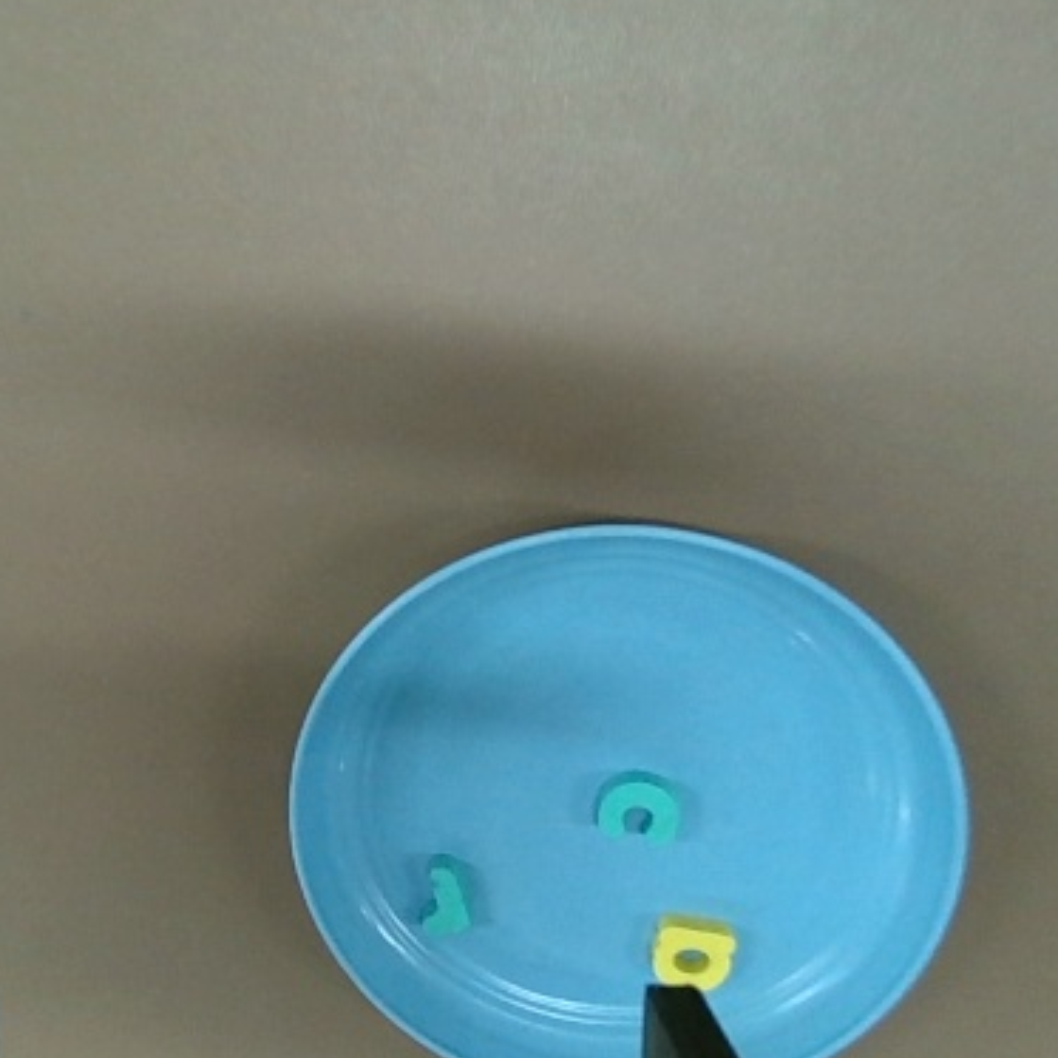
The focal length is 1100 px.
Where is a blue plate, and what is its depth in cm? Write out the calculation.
Location: (809, 727)
Edges: (297, 867), (960, 759)
Apparent size = √((960 − 297)² + (867 − 759)²) = 672 px
Real size ≈ 19.7 cm
Depth = focal length × real size / apparent size = 1100 × 19.7 / 672 = 32.2 cm
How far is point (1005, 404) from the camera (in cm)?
29.6
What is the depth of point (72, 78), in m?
0.31
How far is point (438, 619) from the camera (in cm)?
32.9
